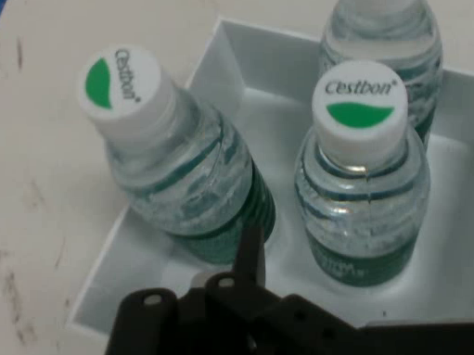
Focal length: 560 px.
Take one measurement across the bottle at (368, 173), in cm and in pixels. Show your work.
Actual span ≈ 5.5 cm
Opposite edges: (296, 173), (429, 173)
Span in the image = 429 − 296 = 133 px
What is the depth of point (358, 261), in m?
0.258
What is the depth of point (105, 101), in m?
0.196
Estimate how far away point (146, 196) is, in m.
0.232
